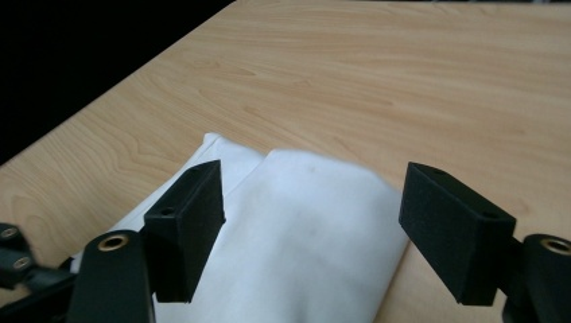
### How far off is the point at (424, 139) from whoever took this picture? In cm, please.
22.9

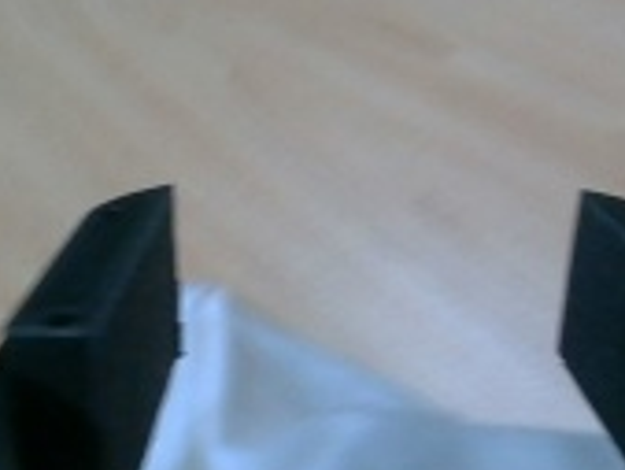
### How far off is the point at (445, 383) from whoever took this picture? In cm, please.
19.4

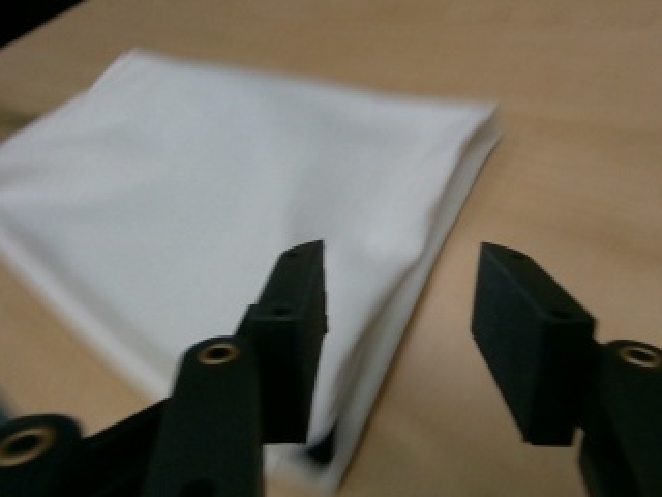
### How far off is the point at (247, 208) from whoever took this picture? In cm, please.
23.8

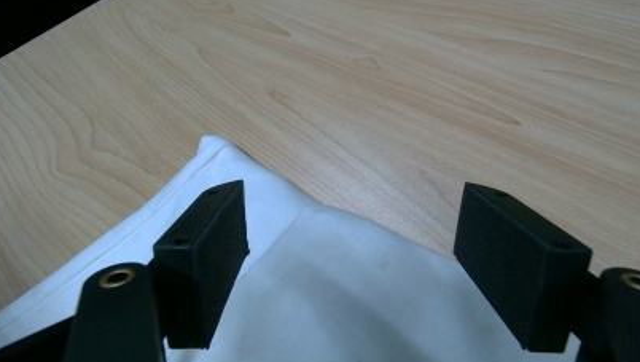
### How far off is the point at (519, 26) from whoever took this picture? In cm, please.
23.3

